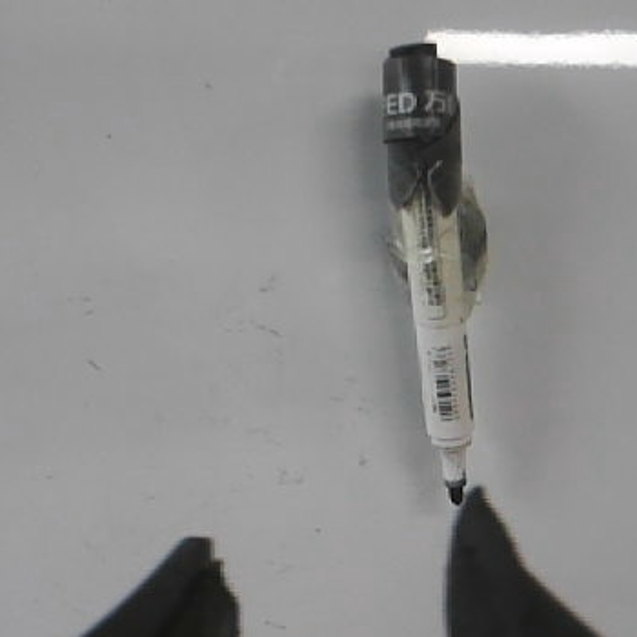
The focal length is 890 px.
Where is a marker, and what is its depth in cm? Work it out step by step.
Location: (435, 204)
Opposite edges: (408, 277), (478, 268)
Apparent span = sqrt((478 - 408)^2 + (277 - 268)^2) = 71 px
Actual span: about 2.0 cm
Depth = focal length * actual span / apparent span = 890 * 2.0 / 71 = 25.1 cm
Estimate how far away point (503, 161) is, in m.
0.261
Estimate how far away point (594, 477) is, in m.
0.293
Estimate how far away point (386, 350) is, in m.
0.281
